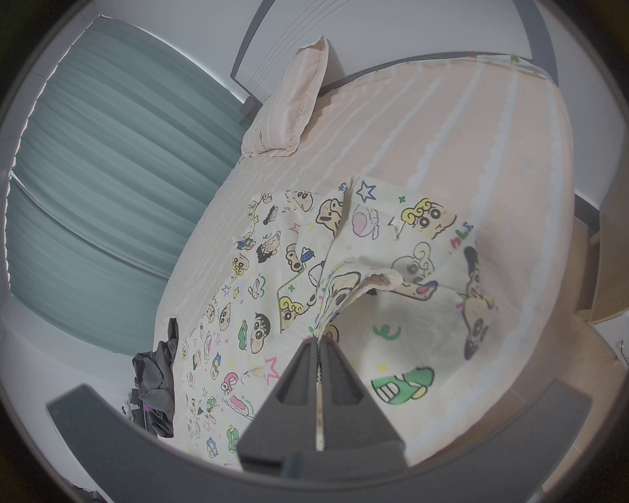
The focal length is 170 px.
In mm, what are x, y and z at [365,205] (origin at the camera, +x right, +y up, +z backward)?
(60, 53, -187)

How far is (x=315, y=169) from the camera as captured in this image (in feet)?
1.02

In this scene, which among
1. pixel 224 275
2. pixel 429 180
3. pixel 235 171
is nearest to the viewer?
pixel 429 180

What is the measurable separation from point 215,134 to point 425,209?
1.69 m

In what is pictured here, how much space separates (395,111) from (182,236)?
5.744 feet

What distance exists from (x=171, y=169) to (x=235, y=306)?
4.910 ft

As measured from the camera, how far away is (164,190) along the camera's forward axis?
3.543 ft

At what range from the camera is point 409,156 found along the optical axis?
0.19 m

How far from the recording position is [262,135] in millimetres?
528

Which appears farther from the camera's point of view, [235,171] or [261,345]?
[235,171]

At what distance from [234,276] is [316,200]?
0.726 ft

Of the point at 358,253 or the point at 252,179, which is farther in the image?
the point at 252,179

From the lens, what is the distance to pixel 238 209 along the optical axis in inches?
20.00

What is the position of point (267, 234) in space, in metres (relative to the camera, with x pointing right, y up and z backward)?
(-0.084, 0.031, -0.300)

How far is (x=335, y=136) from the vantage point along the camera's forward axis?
12.91 inches

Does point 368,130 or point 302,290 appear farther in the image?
point 368,130

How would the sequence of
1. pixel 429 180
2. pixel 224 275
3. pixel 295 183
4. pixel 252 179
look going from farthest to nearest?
pixel 252 179 > pixel 224 275 > pixel 295 183 > pixel 429 180

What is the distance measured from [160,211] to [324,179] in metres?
1.60

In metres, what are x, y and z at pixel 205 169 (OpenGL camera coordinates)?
(-0.932, 0.711, -1.223)

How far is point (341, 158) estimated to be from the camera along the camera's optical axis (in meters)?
0.28

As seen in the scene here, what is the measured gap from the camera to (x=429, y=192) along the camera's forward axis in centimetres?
15.4

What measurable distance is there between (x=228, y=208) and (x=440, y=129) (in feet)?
2.21

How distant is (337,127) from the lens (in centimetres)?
34.2
